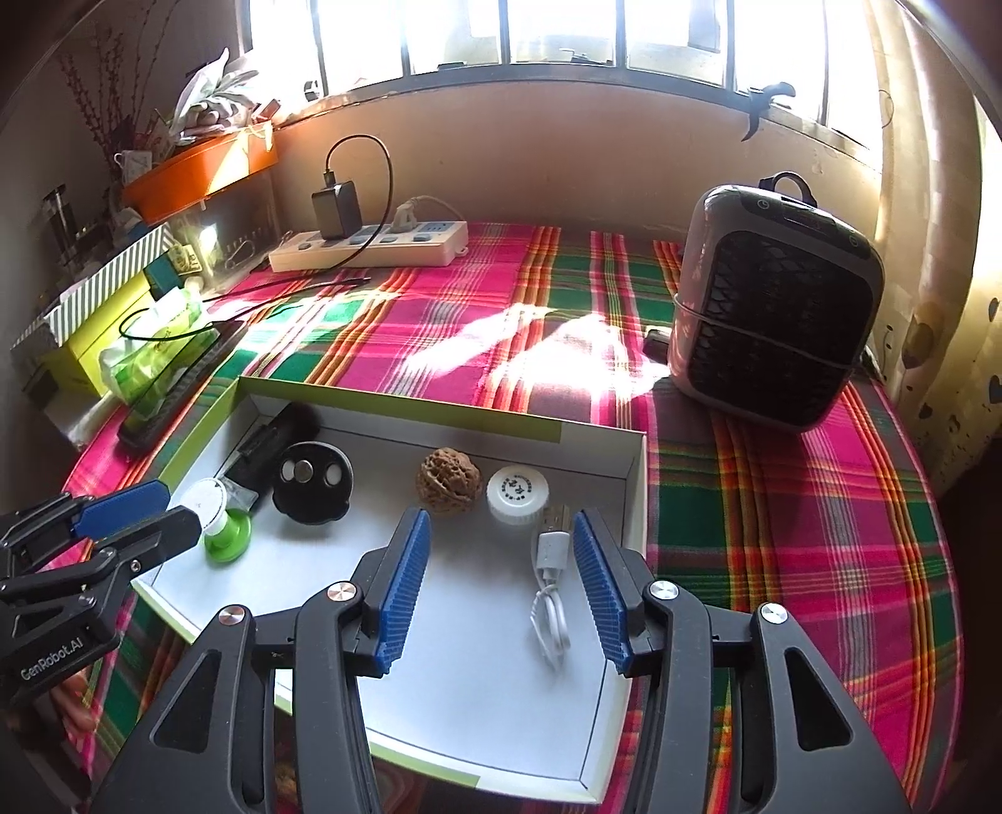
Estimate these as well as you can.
Input: If you're looking at the white cap at (519, 494) in the image and want to look at the black disc next, which way do you shift your gaze, right or left?
Output: Left.
Input: In a mirror-image copy of this picture, where would the green spool be relative to the white cap at (519, 494): left or right?
Output: Right.
Input: If the arm picks up objects in order from the left of the image to the right, which does it grab first, the green spool or the walnut?
Output: The green spool.
